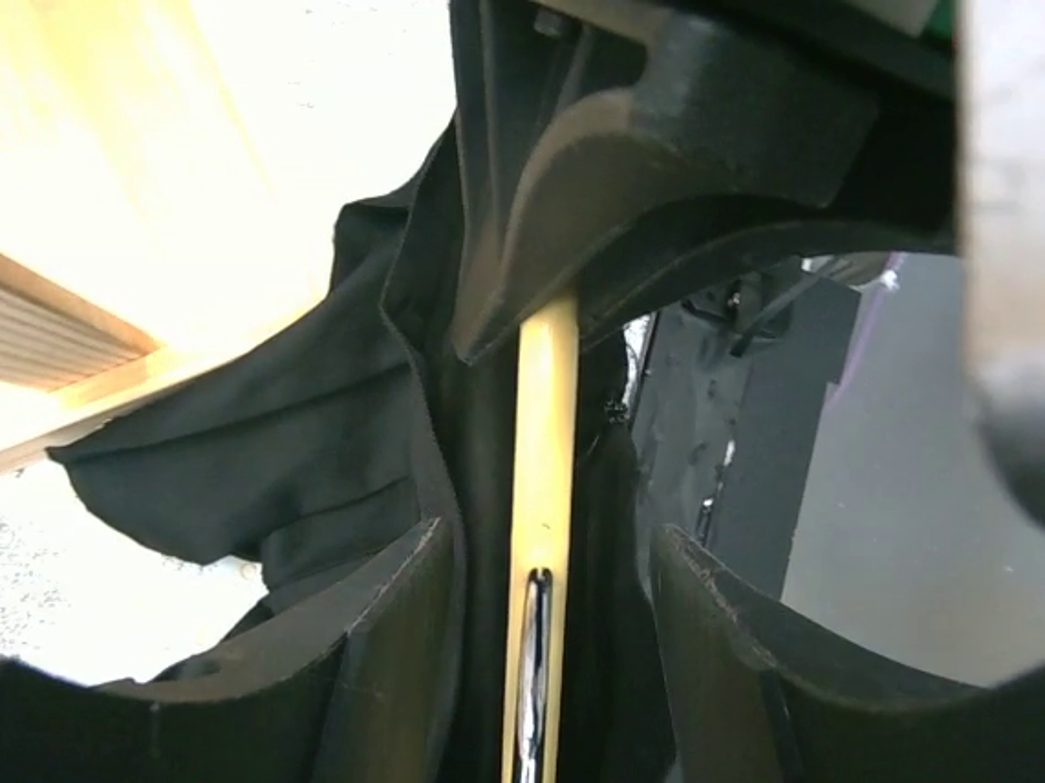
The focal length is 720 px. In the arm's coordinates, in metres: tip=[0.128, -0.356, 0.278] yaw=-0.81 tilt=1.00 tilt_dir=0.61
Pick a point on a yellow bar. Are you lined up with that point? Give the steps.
Yellow bar: pixel (548, 352)
Going straight down, the gripper lands at: (550, 532)
Gap right in the image ~ -0.002 m
Gap up in the image ~ 0.035 m
Image right, in the arm's axes = (cos(yaw), sin(yaw)) = (cos(-0.81), sin(-0.81)) = (0.689, -0.724)
Image up, in the arm's axes = (-sin(yaw), cos(yaw)) = (0.724, 0.689)
Move = gap right * image right + gap up * image up = -0.002 * (0.689, -0.724) + 0.035 * (0.724, 0.689) = (0.024, 0.026) m
Goal = tip + move = (0.128, -0.356) + (0.024, 0.026) = (0.152, -0.330) m
Length of the move = sqrt(0.024**2 + 0.026**2) = 0.035 m
Lined up (within 0.02 m)? 0.035 >= 0.02, so no
